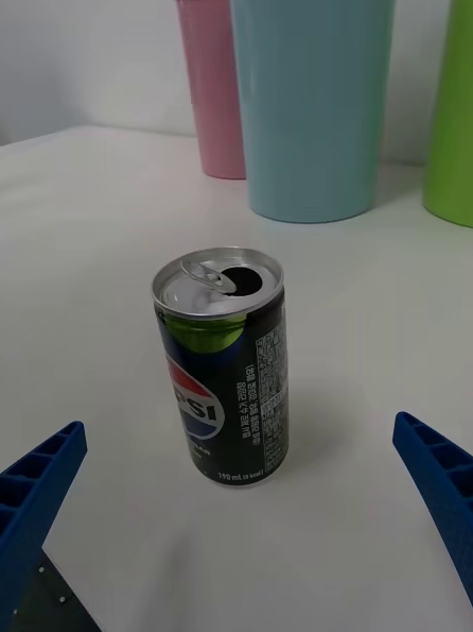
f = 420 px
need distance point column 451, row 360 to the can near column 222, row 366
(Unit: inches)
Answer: Roughly 6.8in
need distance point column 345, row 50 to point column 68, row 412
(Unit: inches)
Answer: Roughly 14.2in
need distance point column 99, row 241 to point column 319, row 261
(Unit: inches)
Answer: Roughly 9.5in
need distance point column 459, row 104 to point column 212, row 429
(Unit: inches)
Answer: Roughly 14.6in
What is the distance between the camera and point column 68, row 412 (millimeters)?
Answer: Roughly 250mm
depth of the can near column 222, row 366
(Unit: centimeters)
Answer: Roughly 15.5cm
